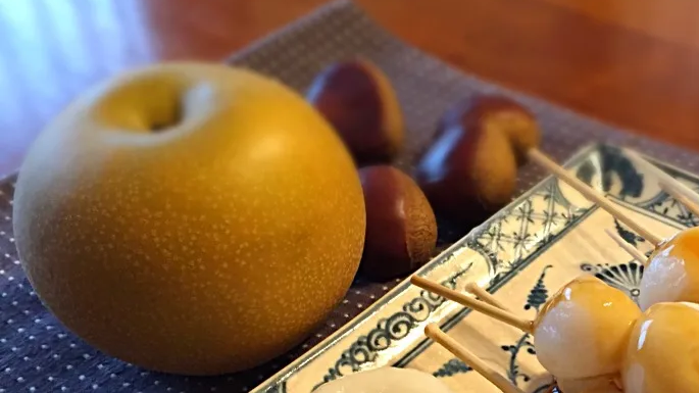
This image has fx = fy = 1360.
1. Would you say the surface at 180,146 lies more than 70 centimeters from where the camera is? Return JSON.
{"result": false}
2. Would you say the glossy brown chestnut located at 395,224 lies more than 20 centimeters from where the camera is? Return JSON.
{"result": true}
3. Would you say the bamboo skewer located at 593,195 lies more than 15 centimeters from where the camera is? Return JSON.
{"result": true}
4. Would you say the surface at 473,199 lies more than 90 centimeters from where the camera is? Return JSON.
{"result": false}
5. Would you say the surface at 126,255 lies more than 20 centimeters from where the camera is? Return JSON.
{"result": true}
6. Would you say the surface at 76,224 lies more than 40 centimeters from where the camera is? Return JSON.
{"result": false}
